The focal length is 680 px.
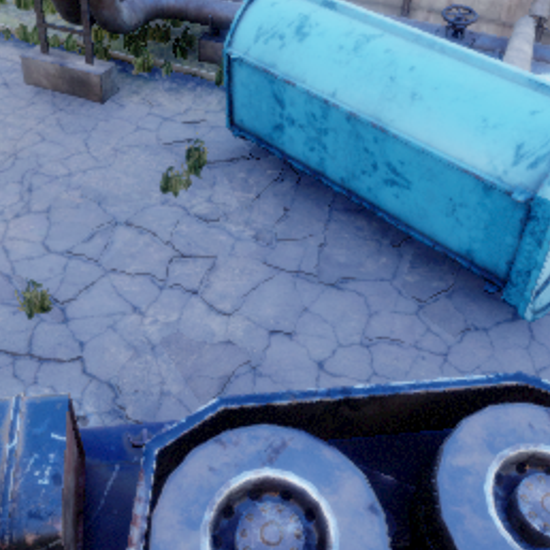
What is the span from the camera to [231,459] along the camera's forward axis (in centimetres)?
386

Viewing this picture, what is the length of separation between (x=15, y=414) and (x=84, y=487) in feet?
3.00

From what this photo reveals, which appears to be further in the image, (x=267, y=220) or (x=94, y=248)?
(x=267, y=220)

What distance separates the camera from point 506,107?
794cm

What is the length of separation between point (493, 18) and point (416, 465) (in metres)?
12.8

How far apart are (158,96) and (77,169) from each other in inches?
110

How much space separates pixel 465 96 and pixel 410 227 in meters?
1.89

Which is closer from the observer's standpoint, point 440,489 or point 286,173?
point 440,489

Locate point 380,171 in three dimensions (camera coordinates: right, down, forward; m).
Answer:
(1.41, -1.40, 9.11)

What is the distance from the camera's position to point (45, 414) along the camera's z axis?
3.65 meters

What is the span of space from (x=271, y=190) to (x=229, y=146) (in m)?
1.52

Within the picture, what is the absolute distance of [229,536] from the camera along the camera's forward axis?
3.78 m

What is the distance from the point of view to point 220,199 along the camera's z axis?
1061 centimetres

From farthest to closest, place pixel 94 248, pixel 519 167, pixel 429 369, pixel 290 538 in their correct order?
1. pixel 94 248
2. pixel 429 369
3. pixel 519 167
4. pixel 290 538

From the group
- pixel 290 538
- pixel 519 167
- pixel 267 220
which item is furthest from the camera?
pixel 267 220

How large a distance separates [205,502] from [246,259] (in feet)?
19.6

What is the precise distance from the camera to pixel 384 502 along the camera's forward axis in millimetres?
4451

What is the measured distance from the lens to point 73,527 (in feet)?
13.0

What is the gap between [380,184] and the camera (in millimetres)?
9235

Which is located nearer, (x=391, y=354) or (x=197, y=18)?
(x=391, y=354)

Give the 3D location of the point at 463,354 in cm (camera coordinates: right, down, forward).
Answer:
(231, 96, 848)

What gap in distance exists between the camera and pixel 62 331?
27.0 ft

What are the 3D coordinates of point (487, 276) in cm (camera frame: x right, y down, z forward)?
(264, 0, 858)
